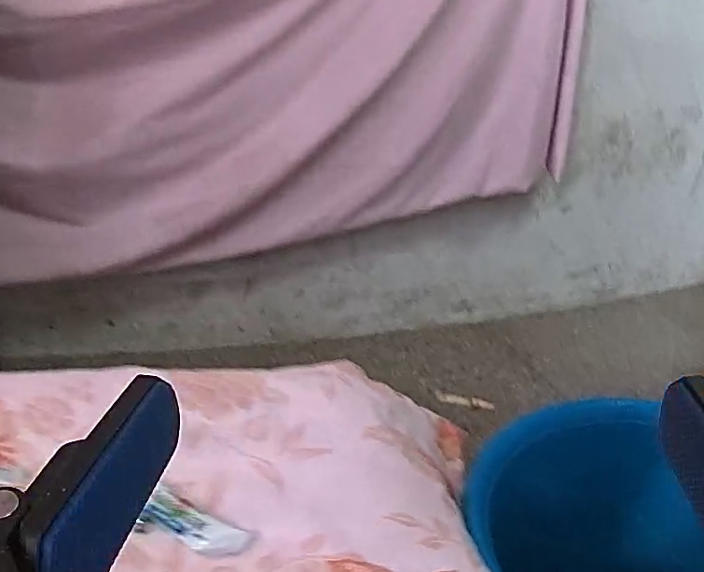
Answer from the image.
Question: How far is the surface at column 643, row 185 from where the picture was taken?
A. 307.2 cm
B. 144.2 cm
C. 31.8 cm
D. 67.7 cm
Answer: B. 144.2 cm

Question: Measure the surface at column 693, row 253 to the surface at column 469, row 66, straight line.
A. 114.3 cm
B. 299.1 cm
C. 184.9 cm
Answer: A. 114.3 cm

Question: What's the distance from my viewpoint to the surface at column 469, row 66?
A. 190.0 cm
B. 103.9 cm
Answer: B. 103.9 cm

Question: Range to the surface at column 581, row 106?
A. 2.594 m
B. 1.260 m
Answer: B. 1.260 m

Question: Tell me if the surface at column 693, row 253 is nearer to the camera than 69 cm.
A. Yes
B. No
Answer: B. No

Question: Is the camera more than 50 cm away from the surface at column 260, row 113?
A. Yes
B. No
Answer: A. Yes

